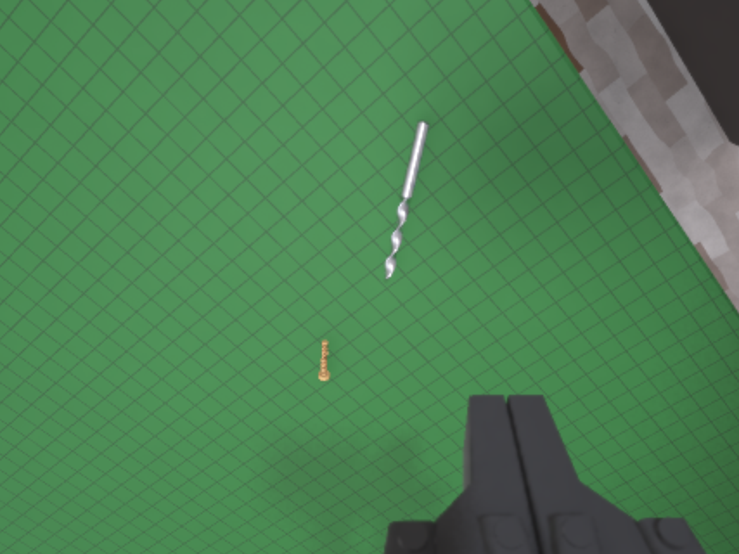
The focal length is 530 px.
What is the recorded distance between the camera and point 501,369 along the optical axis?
26.3 centimetres

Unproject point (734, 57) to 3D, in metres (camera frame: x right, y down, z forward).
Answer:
(0.597, -0.358, 0.816)

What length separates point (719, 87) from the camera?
94.4 cm

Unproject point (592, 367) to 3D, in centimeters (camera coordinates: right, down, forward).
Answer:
(11.2, 4.5, 25.9)

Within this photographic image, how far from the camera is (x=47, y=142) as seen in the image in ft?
0.734

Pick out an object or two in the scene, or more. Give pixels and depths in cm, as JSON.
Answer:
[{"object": "bolt", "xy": [324, 371], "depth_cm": 26.5}]

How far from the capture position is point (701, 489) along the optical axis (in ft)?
0.961

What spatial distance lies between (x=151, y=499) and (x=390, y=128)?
0.258 metres

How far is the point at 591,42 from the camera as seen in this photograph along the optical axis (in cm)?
100.9

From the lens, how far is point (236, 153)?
8.67 inches

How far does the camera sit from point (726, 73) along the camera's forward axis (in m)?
0.881

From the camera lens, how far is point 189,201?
9.13 inches
